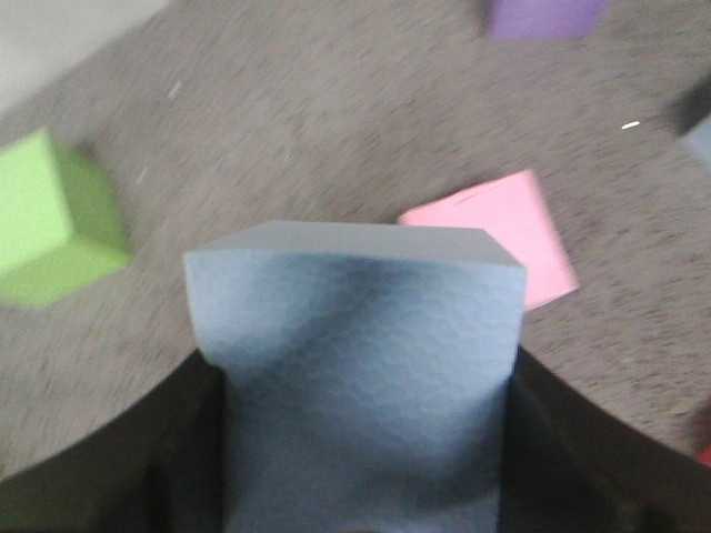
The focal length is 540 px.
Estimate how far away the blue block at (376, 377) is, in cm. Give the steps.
Actual span ≈ 4.9 cm
Edges: (227, 377), (508, 377)
Apparent span = 508 − 227 = 281 px
Distance = focal length × actual span / apparent span = 540 × 4.9 / 281 = 9.4 cm
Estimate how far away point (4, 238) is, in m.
0.284
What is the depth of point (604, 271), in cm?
30.6
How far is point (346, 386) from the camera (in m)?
0.095
